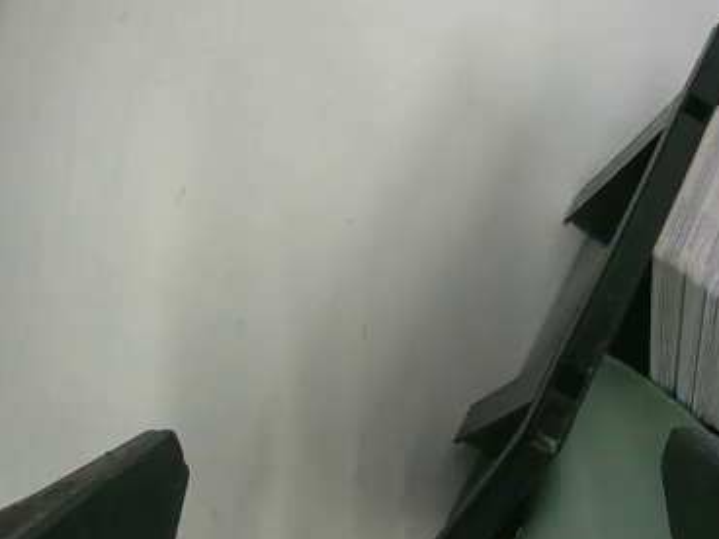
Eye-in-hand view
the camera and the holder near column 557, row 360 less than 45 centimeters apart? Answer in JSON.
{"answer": true}
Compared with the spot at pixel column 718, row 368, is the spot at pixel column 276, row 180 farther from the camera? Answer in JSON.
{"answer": true}
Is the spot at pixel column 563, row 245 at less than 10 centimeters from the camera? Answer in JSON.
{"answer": false}
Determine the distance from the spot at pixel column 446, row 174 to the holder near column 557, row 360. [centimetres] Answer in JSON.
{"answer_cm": 11.3}
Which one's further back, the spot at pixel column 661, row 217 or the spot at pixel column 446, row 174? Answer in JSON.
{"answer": "spot at pixel column 446, row 174"}
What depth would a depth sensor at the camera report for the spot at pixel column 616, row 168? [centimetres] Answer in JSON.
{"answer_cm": 26.9}
